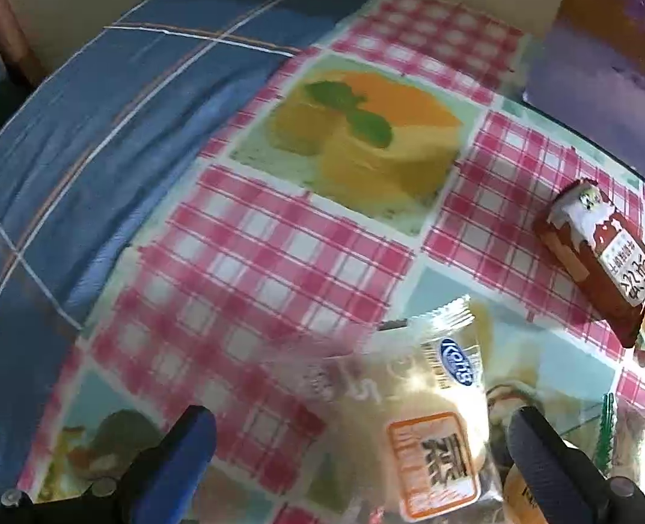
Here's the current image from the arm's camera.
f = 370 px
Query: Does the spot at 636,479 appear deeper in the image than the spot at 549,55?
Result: No.
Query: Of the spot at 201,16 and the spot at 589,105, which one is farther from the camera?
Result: That would be the spot at 201,16.
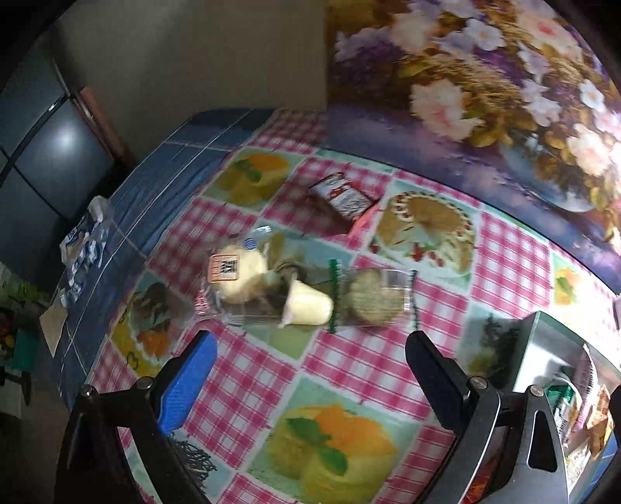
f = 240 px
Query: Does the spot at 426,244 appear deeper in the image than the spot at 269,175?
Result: No.
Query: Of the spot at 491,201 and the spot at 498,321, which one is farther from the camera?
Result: That would be the spot at 491,201.
